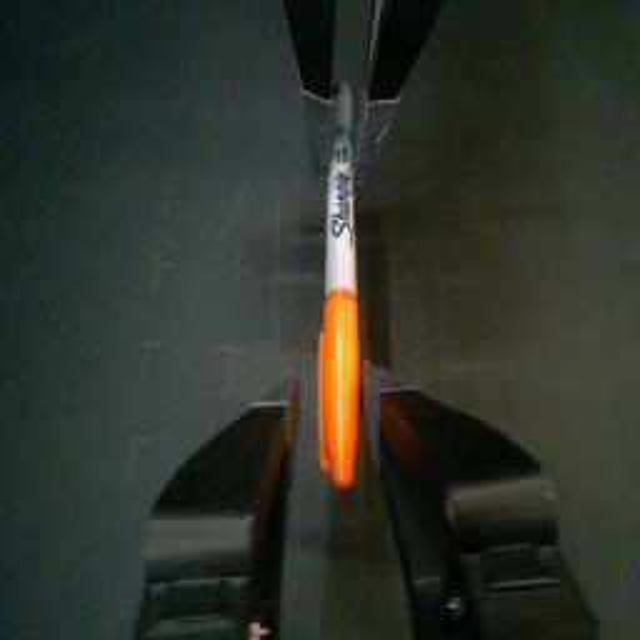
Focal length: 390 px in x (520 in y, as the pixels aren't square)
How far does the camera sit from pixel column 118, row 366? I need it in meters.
0.203 m

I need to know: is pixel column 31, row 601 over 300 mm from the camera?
No

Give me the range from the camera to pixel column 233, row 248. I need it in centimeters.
21.4 cm

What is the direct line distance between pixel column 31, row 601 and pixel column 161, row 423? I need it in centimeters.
8.2 cm

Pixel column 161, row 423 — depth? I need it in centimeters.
19.6 cm

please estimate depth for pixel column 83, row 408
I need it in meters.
0.199 m

